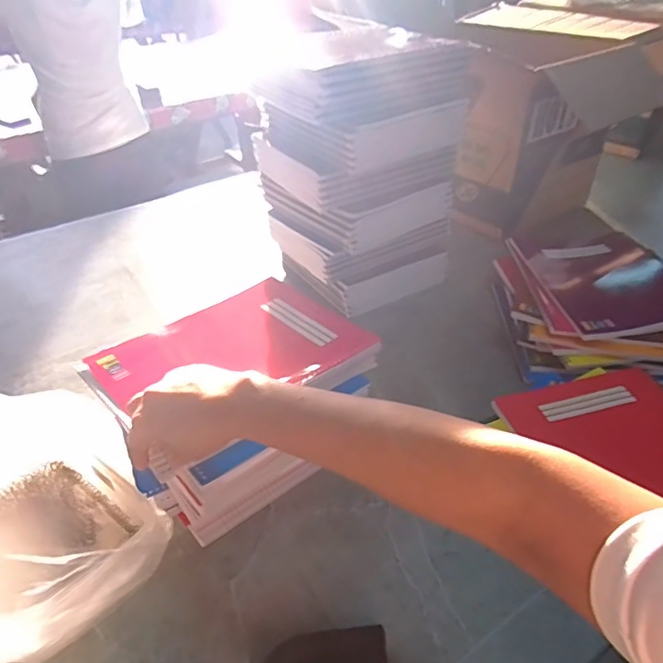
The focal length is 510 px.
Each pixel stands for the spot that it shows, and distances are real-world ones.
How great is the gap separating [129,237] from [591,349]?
905 mm

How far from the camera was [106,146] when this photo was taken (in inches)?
69.10

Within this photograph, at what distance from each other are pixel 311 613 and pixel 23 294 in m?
0.788

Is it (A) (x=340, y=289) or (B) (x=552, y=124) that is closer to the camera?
(A) (x=340, y=289)

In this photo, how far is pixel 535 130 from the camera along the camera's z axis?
90.0cm

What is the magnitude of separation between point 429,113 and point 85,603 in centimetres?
93.9

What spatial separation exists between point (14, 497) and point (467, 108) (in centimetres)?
90.8

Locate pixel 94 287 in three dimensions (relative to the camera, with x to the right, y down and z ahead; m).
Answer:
(-0.432, -0.076, 0.945)

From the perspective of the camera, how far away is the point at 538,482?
24.9 centimetres

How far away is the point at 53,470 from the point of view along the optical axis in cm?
57.9

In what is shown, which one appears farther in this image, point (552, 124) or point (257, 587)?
point (552, 124)

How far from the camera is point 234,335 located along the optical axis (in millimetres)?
574

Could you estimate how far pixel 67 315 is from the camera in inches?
34.41

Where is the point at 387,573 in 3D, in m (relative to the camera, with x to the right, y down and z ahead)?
(0.055, 0.236, 0.471)

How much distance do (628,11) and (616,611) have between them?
4.596ft

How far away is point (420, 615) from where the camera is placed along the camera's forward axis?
43.9 cm

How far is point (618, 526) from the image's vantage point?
22.3 centimetres

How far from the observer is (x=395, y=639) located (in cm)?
42.2

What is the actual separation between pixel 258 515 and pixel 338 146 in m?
0.819

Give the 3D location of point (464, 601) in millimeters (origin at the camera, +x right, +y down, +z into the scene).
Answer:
(124, 253, 448)

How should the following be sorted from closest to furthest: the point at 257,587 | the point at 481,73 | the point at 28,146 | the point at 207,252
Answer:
1. the point at 257,587
2. the point at 481,73
3. the point at 207,252
4. the point at 28,146

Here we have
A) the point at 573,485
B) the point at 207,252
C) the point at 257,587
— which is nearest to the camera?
the point at 573,485

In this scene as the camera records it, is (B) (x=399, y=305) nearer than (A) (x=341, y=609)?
No
